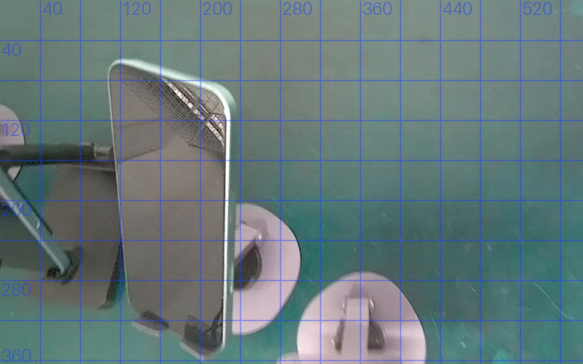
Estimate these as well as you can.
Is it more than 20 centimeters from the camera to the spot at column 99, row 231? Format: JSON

{"result": true}

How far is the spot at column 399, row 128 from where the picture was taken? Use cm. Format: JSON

{"result_cm": 32.5}

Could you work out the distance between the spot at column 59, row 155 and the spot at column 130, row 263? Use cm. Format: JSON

{"result_cm": 10.5}

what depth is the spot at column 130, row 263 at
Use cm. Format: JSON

{"result_cm": 27.7}

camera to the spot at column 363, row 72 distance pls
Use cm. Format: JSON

{"result_cm": 34.6}

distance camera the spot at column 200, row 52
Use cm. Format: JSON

{"result_cm": 39.6}

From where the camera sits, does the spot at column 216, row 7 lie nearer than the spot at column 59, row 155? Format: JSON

{"result": false}

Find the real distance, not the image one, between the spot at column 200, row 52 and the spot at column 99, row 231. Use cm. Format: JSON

{"result_cm": 15.6}

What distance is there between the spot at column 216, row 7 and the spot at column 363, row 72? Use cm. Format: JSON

{"result_cm": 14.5}

